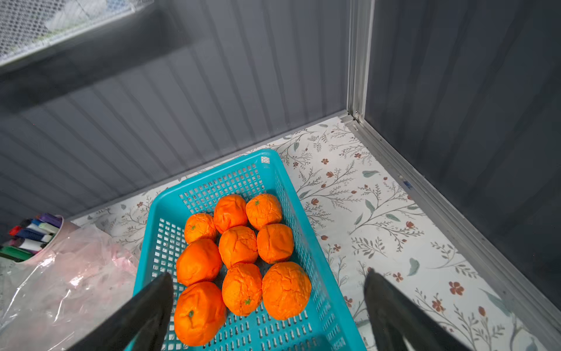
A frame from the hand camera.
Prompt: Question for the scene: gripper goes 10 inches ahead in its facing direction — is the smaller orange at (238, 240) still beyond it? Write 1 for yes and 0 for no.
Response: 0

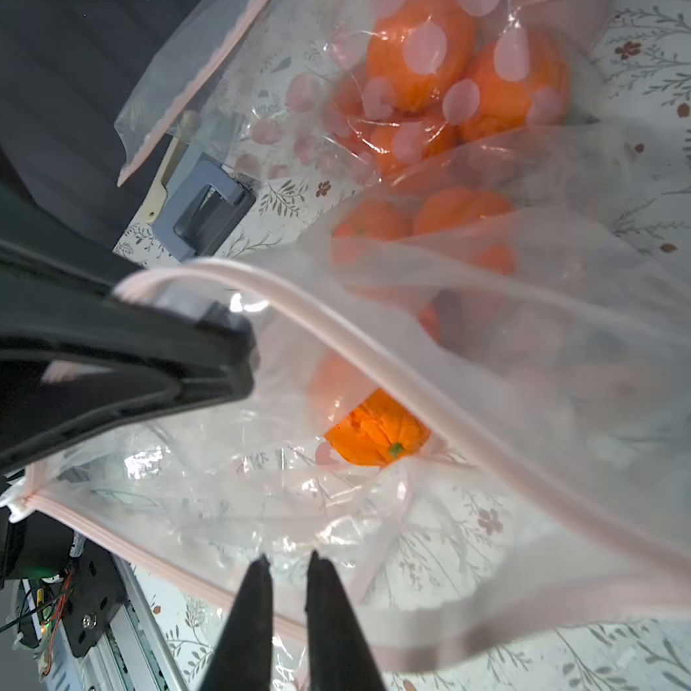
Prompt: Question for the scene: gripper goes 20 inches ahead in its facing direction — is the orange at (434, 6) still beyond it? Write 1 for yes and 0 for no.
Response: 0

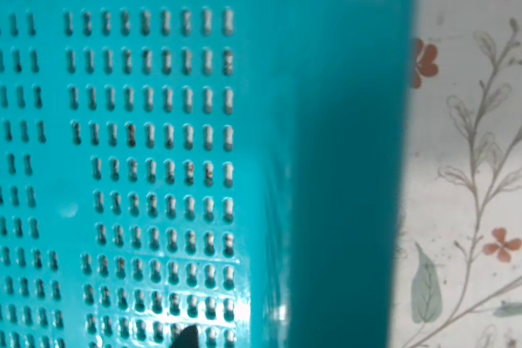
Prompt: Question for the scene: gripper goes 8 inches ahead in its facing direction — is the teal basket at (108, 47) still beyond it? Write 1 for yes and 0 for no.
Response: 0

